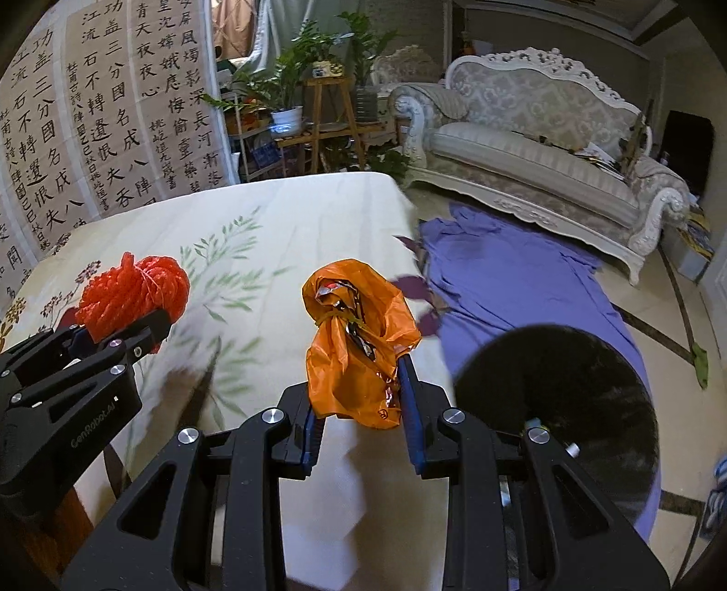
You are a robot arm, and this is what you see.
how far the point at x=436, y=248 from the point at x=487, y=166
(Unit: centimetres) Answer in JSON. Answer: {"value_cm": 58.4}
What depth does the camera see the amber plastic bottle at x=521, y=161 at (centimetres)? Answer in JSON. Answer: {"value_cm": null}
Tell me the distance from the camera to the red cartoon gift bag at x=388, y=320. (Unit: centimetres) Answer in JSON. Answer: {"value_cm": null}
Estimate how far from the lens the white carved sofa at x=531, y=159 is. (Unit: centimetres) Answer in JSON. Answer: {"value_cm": 114.1}
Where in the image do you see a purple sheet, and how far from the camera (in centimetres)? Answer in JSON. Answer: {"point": [525, 277], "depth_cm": 111.7}
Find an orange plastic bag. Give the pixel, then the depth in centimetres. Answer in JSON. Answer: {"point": [360, 337], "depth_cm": 10.6}
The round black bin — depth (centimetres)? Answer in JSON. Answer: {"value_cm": 29.3}
